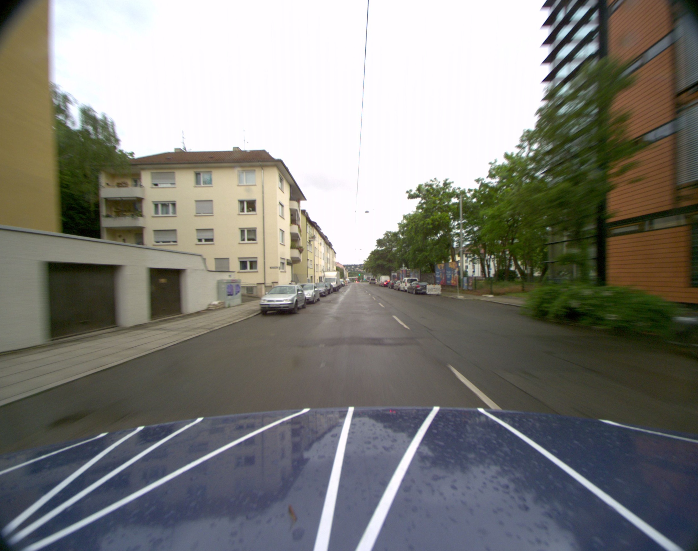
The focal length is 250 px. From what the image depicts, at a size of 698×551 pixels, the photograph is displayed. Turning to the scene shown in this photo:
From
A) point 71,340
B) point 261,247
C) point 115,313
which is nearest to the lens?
point 71,340

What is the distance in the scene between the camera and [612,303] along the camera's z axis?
7.47m

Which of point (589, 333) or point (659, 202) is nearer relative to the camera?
point (589, 333)

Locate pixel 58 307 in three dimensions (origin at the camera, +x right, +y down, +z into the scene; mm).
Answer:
(-7730, 855, 6780)

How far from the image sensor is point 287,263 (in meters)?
28.4

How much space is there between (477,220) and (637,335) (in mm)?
31135

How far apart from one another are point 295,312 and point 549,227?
10459 mm

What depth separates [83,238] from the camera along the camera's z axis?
92.0ft

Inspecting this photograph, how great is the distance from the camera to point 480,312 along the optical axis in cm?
1448

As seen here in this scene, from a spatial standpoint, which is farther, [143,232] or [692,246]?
[143,232]

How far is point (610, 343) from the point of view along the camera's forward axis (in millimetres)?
6977

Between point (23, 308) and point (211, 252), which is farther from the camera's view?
point (211, 252)

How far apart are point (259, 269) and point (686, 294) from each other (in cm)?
2685

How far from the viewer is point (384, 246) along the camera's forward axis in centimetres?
7335

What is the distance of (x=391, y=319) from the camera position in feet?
41.2

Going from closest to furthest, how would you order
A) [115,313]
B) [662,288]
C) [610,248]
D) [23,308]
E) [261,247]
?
[23,308] → [115,313] → [662,288] → [610,248] → [261,247]

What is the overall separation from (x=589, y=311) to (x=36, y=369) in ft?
45.3

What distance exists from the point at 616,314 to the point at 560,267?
2.23 metres

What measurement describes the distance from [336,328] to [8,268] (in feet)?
26.2

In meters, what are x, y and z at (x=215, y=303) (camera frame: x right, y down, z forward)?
(-7.28, 1.55, 13.82)

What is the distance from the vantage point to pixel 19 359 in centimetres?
566

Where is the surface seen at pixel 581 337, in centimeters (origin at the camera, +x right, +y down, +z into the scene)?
(733, 196, 783)

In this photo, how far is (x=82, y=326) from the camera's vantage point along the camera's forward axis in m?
7.31
